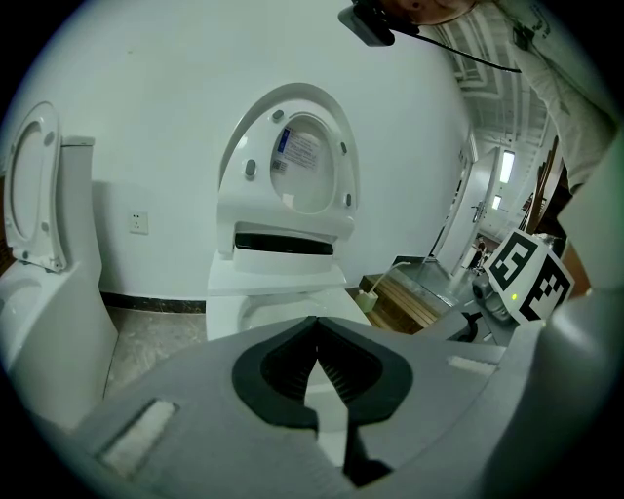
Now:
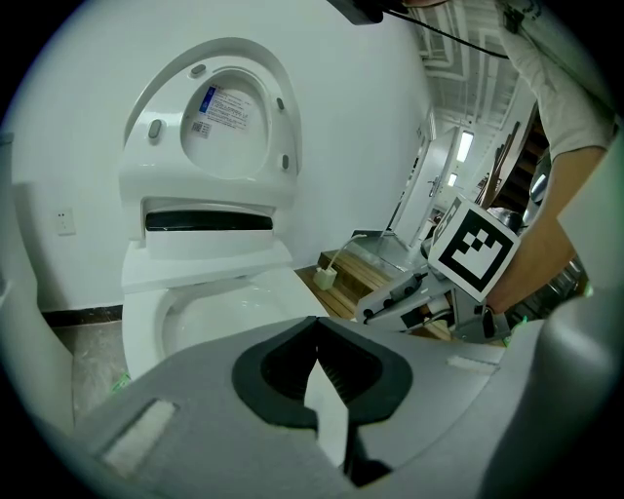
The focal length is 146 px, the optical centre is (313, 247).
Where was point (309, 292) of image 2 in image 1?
[359, 312]
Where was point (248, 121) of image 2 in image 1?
[316, 161]
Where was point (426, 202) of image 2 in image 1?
[470, 227]
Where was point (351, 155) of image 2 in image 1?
[397, 184]
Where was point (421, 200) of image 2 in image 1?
[465, 225]
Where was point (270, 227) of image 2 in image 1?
[331, 253]
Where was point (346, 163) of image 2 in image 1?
[393, 192]
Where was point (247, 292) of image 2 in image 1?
[303, 306]
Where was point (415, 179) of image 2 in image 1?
[459, 203]
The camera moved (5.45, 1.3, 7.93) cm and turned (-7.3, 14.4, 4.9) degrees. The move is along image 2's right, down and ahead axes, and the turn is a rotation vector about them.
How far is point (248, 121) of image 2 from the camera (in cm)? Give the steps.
Same point in image 1: (316, 161)
Lens distortion: too large to triangulate
Depth by eye ≈ 31.1 cm
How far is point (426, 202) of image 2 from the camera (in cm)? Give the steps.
Same point in image 1: (470, 227)
Lens distortion: too large to triangulate
Depth by eye ≈ 193.1 cm
